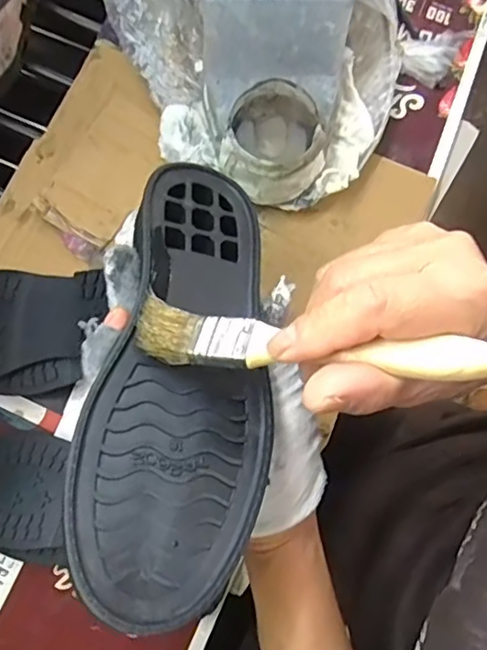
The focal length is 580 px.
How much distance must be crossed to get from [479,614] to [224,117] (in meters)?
0.36

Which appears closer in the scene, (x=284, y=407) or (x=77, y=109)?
(x=284, y=407)

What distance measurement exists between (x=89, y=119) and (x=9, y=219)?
0.11m

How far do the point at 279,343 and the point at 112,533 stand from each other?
0.09 meters

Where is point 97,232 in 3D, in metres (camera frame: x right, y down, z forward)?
(-0.116, -0.073, 0.464)

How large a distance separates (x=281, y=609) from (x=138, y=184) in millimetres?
337

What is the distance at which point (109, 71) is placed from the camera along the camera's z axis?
51.3 centimetres

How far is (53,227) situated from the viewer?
46.8 cm

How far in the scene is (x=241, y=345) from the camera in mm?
230

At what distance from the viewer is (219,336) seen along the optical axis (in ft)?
0.77

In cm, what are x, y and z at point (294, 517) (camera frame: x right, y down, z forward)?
(2.5, 9.3, 28.0)

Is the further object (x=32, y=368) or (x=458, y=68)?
(x=458, y=68)

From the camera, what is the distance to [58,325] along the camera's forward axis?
424 mm

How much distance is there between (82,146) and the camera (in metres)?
0.49

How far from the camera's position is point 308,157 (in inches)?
16.66

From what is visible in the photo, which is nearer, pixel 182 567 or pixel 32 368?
pixel 182 567

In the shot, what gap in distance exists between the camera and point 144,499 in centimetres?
22.3

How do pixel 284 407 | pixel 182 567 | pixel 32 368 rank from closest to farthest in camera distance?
pixel 182 567 < pixel 284 407 < pixel 32 368

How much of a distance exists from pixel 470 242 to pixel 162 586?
0.17m

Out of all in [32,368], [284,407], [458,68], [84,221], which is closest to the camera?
[284,407]

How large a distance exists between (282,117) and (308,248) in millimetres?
103

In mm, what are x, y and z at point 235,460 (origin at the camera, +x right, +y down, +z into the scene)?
(-4, 57, 244)

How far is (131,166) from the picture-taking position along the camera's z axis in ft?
1.59
